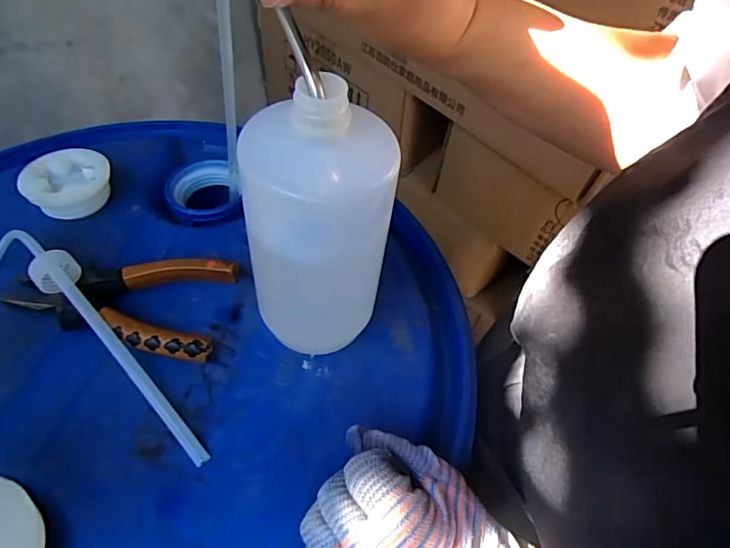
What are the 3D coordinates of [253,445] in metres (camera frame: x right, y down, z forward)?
(-0.076, 0.117, 0.338)

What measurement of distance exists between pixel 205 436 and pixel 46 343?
0.146 metres

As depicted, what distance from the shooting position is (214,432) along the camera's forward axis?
34.0 centimetres

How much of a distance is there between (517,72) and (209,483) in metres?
0.317

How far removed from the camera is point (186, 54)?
1102 mm

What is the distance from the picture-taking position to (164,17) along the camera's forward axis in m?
1.030

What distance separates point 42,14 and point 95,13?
3.69 inches

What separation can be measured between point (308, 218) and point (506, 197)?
88.4 centimetres

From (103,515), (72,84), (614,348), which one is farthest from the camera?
(72,84)

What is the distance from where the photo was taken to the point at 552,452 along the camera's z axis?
212mm

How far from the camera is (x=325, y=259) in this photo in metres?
0.280

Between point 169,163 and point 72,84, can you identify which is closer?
point 169,163

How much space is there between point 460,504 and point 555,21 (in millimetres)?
278

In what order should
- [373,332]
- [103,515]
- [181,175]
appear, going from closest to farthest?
[103,515] < [373,332] < [181,175]

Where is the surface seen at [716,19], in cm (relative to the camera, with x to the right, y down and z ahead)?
(20.8, -15.1, 29.2)

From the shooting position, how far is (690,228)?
0.180 m

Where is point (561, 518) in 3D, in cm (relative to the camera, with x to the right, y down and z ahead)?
(8.0, 10.0, 20.1)

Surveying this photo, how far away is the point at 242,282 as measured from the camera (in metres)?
0.417

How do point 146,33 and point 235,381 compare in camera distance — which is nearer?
point 235,381

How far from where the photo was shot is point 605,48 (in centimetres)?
31.7

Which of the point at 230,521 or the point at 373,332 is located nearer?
the point at 230,521

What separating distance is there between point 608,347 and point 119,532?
0.981ft

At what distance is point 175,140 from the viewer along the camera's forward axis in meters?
0.557
